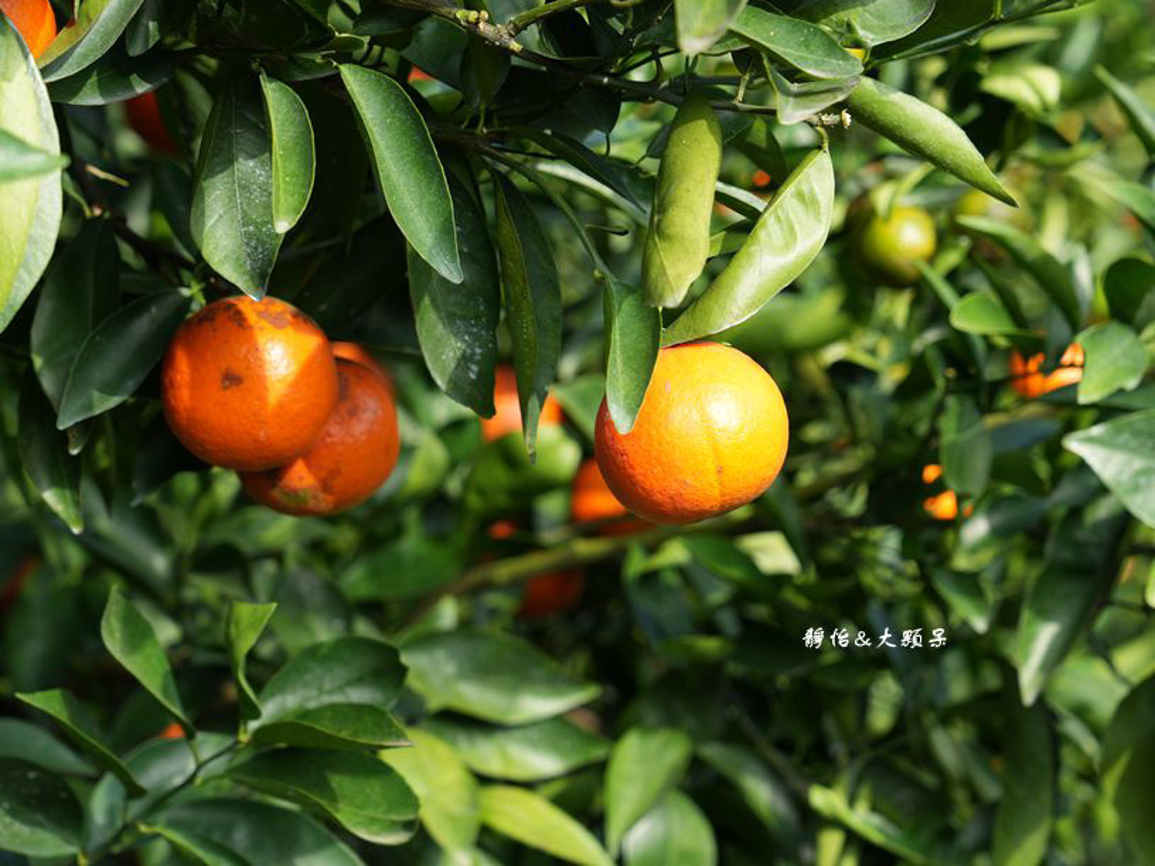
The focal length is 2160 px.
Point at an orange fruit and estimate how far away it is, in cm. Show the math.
Location: (697, 436)
Endpoints: (617, 497), (773, 379)
Apparent span = √((773 - 617)² + (497 - 379)²) = 196 px
Actual span ≈ 5.9 cm
Depth = focal length · actual span / apparent span = 2160 · 5.9 / 196 = 65.0 cm
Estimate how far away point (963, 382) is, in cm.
93.4
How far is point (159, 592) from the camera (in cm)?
98.1
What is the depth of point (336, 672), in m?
0.81
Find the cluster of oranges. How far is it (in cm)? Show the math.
Location: (280, 405)
Endpoints: (176, 333), (384, 478)
Apparent span = √((384 - 176)² + (478 - 333)²) = 254 px
Actual span ≈ 8.3 cm
Depth = focal length · actual span / apparent span = 2160 · 8.3 / 254 = 70.6 cm
